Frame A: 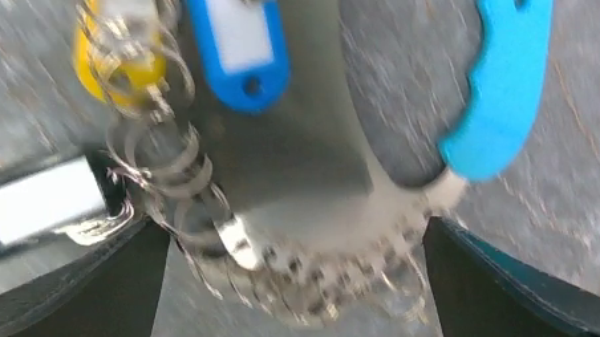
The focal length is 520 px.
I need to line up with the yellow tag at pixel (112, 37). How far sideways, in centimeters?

left by 4.6 cm

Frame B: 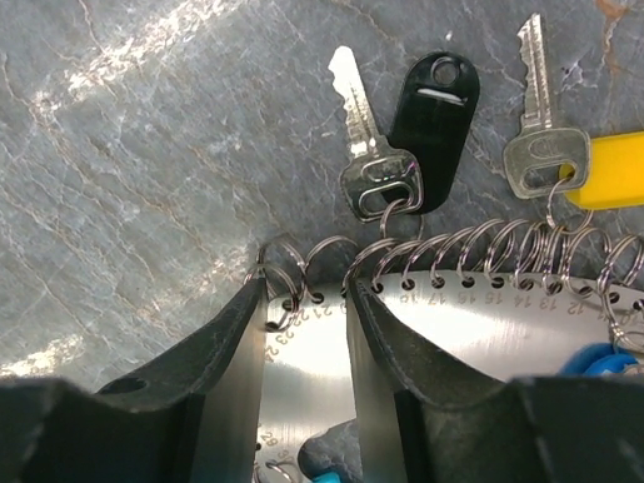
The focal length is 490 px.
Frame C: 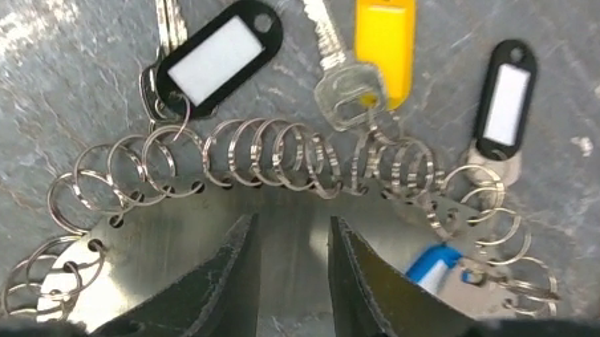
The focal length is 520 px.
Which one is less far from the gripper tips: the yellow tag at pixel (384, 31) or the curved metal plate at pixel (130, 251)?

the curved metal plate

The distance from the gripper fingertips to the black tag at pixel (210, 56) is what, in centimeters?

around 6.3 cm

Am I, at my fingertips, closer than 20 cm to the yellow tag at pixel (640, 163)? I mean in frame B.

yes

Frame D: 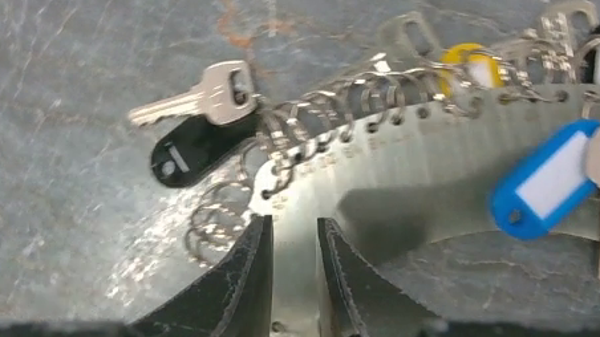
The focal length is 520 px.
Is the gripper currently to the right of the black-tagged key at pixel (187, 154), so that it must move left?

yes

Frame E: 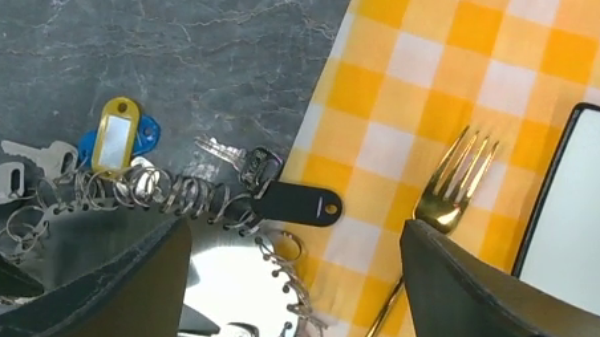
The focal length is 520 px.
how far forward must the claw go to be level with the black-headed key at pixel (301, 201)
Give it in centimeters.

around 8.0 cm

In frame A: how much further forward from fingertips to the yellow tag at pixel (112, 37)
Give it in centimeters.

around 2.8 cm

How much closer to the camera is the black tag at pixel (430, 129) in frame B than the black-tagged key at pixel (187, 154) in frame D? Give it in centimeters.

5.8 cm

